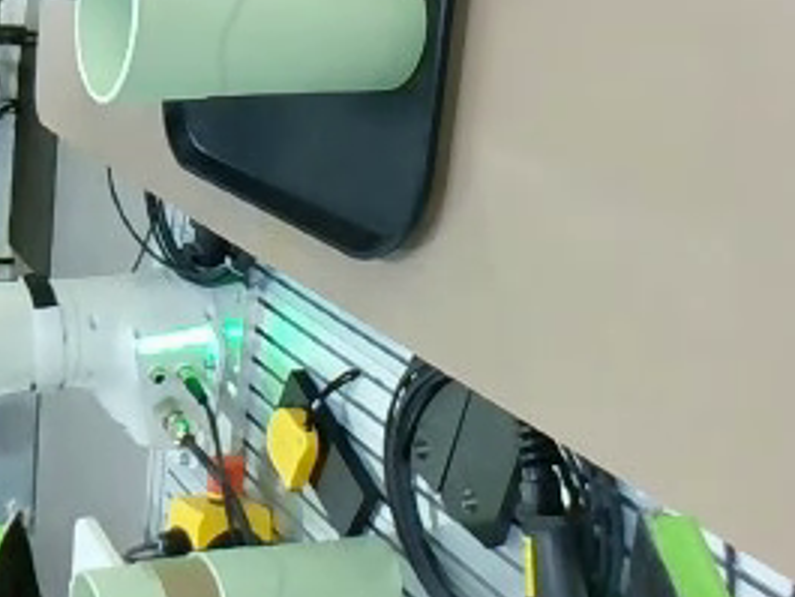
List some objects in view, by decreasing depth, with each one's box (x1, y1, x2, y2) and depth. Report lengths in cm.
1. yellow plastic connector: [168, 495, 276, 552]; 99.3 cm
2. yellow plastic connector: [267, 408, 321, 492]; 91.0 cm

